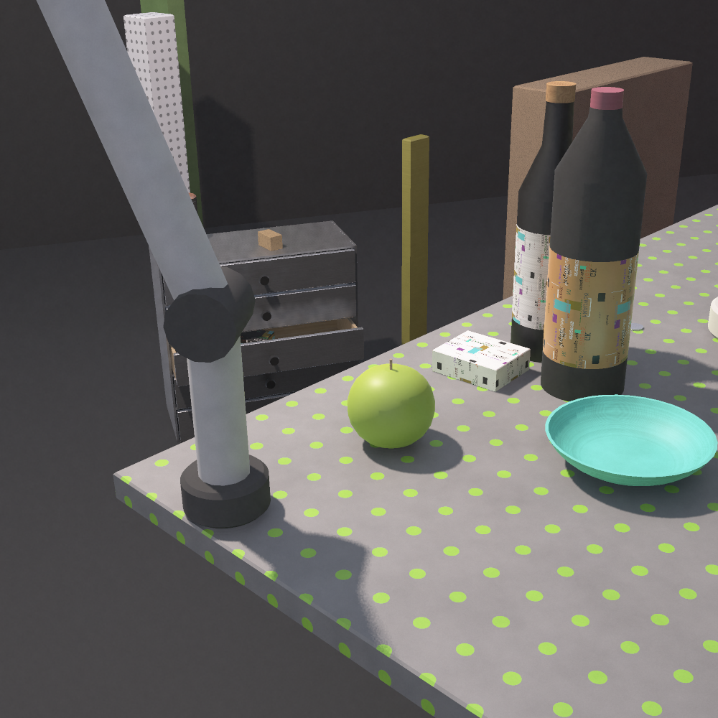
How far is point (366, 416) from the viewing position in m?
0.92

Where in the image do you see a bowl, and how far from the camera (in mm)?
[630, 439], 956 mm

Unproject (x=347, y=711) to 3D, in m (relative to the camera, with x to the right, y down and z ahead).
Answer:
(-0.021, 0.637, 1.801)

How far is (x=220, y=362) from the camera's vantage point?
790mm

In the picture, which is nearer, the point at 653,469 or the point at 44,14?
the point at 44,14

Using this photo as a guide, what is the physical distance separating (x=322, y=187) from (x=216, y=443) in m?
3.79

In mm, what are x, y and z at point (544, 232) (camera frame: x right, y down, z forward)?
(197, -134, 1061)

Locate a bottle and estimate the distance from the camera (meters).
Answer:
[593, 255], 0.965 meters

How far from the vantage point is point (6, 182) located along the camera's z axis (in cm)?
409.5

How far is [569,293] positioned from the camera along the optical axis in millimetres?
991

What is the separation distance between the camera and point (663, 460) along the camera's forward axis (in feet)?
3.02

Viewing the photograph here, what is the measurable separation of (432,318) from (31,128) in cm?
186.4

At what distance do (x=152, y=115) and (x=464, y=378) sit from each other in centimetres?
48.2

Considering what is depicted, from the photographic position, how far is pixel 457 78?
14.737ft

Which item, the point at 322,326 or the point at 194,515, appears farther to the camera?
the point at 322,326

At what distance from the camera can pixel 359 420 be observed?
92.8 centimetres

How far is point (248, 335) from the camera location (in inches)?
104.55

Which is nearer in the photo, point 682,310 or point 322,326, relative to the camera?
point 682,310

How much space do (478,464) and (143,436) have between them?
193.7 cm
